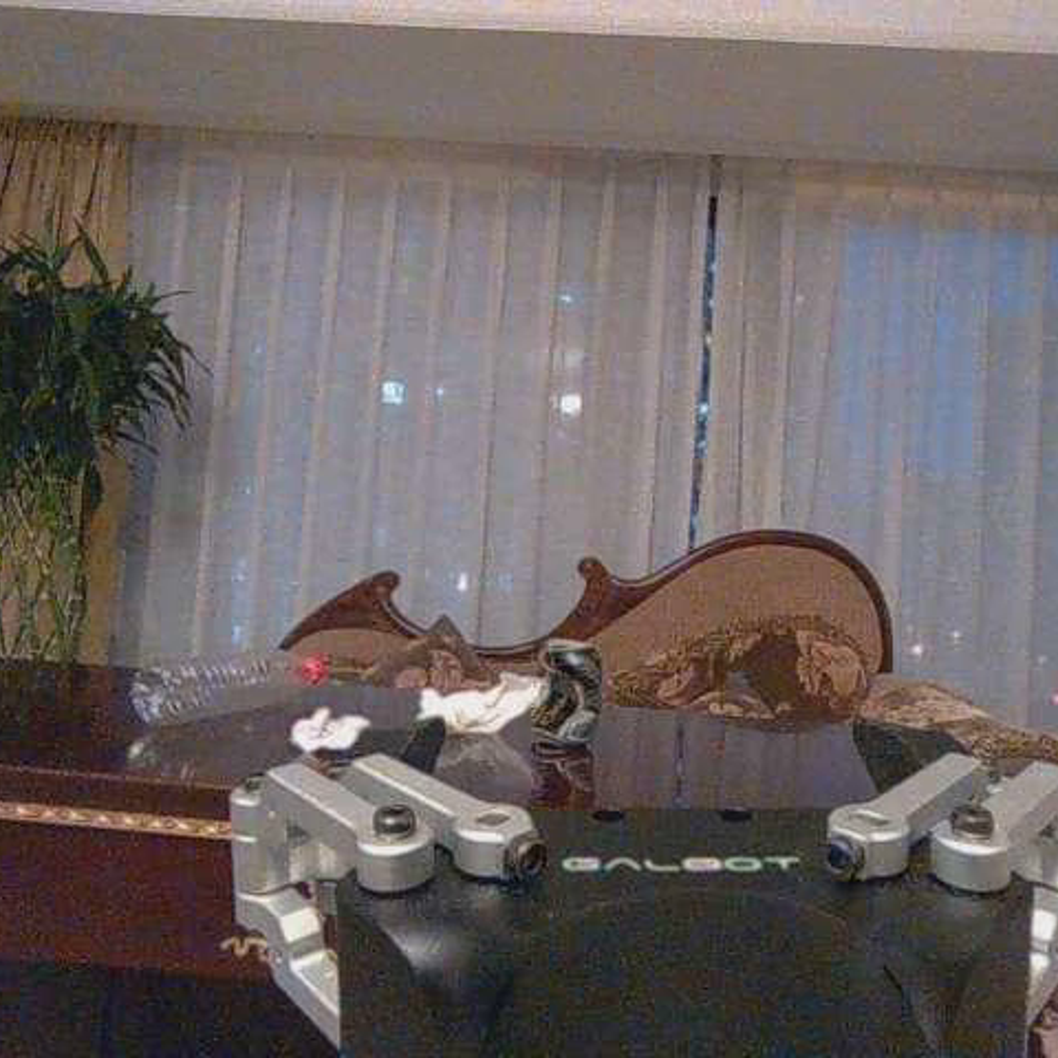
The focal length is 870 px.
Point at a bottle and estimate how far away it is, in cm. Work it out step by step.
Position in the image: (195, 688)
Endpoints: (224, 657), (233, 711)
Size in pixels = sqrt((233 - 224)^2 + (711 - 657)^2) = 55 px
Actual size: about 5.6 cm
Depth = focal length * actual size / size in pixels = 870 * 5.6 / 55 = 88.6 cm
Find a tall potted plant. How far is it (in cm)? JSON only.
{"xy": [49, 373], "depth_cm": 222.8}
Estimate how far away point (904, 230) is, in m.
3.023
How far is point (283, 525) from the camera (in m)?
3.032
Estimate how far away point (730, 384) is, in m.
3.015
